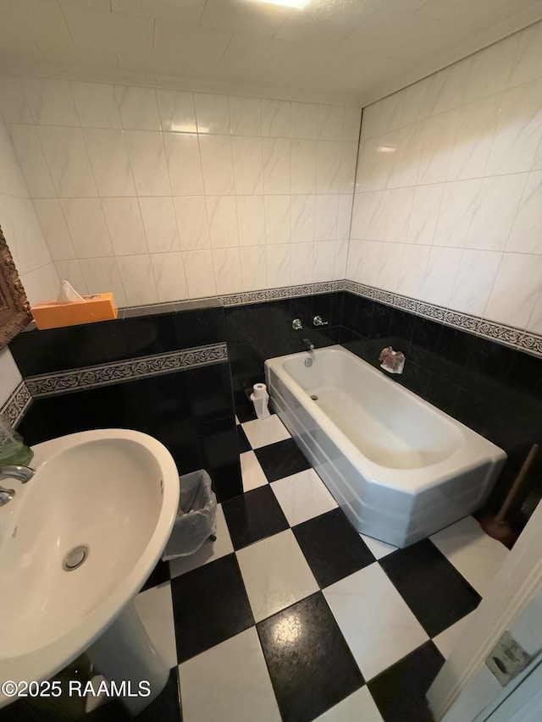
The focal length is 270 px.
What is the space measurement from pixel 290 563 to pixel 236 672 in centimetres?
40

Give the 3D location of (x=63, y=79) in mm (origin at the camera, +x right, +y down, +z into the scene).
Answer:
(-962, -1305, 1270)

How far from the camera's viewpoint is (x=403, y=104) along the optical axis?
5.03ft

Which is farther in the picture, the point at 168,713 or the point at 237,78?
the point at 237,78

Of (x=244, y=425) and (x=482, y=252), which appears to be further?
(x=244, y=425)

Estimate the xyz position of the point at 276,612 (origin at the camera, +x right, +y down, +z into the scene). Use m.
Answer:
(0.02, 1.03, 1.12)

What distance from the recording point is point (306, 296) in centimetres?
221

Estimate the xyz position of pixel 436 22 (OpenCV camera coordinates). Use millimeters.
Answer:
(628, -1286, 1041)

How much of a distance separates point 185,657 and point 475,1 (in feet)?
8.30

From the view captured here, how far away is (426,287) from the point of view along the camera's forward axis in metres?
1.60

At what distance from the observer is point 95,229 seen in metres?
1.55

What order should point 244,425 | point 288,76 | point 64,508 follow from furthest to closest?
1. point 244,425
2. point 288,76
3. point 64,508

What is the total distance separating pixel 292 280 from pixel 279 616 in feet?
6.37

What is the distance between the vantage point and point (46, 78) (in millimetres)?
1249

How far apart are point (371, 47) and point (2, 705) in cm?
216

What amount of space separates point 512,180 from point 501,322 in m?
0.60

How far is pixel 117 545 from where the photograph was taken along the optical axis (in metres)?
0.74

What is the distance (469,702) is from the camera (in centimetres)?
57

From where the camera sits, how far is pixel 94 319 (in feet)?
3.38

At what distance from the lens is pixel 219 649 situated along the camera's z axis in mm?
1025

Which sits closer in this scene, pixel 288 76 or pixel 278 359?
pixel 288 76

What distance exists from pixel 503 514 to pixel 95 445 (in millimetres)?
1817

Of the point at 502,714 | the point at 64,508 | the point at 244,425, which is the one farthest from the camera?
the point at 244,425
